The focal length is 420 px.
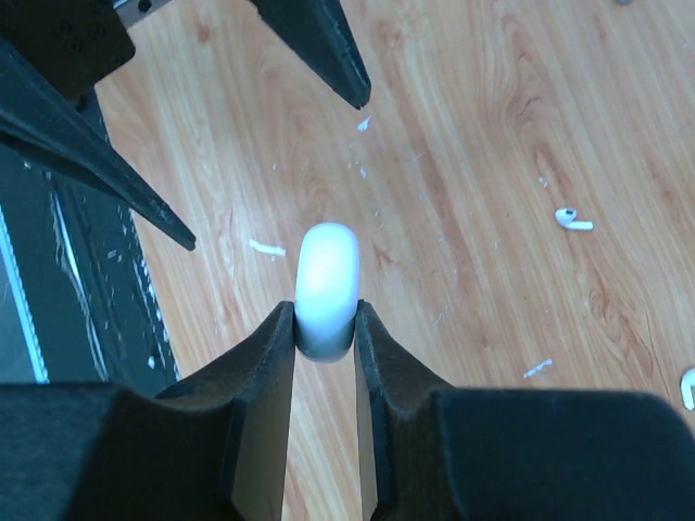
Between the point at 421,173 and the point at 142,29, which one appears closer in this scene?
the point at 421,173

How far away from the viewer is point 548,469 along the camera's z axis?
0.100 ft

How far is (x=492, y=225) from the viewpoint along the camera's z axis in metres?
0.356

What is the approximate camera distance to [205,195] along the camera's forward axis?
37.9cm

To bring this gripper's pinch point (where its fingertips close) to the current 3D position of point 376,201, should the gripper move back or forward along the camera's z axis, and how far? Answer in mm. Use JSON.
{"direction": "forward", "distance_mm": 217}

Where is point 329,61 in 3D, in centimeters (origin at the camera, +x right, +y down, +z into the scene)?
(-0.6, -7.3, 15.6)

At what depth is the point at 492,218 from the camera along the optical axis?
35.7 centimetres

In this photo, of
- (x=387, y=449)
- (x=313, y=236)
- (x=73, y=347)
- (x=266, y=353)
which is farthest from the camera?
(x=73, y=347)

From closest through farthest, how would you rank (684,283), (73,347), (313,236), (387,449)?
(387,449) → (313,236) → (684,283) → (73,347)

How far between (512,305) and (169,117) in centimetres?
34.6

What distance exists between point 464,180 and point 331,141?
4.71 inches

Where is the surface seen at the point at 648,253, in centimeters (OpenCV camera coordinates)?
(25.1, -0.4, 34.5)

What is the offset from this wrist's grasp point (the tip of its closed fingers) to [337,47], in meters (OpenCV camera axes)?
(0.004, -0.094, 0.000)

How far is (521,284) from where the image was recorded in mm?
352

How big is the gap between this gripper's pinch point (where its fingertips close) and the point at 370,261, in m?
0.217

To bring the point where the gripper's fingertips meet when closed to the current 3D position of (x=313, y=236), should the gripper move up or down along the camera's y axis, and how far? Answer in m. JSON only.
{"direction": "up", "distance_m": 0.027}

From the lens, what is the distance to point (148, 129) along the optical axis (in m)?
0.387

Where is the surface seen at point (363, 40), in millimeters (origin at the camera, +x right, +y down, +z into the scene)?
(17, -194, 375)

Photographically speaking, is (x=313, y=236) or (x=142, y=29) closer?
(x=313, y=236)

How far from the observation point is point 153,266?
379mm

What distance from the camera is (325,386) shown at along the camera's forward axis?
1.183 feet

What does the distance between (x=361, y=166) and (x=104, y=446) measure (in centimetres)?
35.1

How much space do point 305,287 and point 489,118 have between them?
297mm

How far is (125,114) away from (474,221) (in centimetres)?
33.2

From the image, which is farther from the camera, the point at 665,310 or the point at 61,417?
the point at 665,310

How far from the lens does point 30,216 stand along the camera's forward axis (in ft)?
1.272

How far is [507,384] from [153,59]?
43.0 cm
